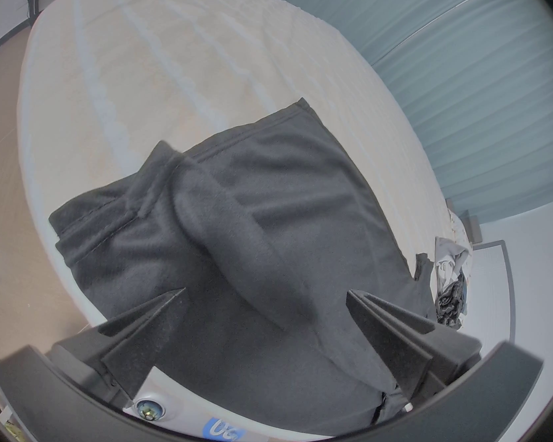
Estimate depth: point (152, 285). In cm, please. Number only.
8.3

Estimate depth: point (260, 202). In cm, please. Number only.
13.6

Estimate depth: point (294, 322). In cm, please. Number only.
13.1

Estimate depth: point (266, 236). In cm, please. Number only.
13.2

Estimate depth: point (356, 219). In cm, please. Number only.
20.5

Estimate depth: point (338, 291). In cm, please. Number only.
16.6

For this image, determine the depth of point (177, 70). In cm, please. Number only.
11.8

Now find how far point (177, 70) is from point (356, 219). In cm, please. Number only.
26.1

